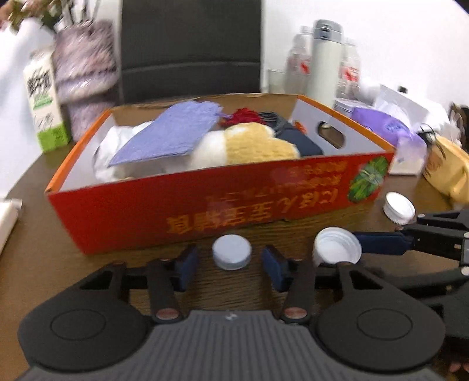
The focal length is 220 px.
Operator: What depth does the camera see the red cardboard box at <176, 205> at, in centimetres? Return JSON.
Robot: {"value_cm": 14.9}
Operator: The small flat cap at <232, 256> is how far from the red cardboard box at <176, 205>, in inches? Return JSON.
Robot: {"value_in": 2.2}
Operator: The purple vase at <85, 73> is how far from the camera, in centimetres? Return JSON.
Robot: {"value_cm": 27.1}
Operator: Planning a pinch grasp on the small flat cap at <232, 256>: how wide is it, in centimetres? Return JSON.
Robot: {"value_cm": 3.0}
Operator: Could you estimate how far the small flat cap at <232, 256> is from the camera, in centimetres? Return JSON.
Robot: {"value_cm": 15.8}
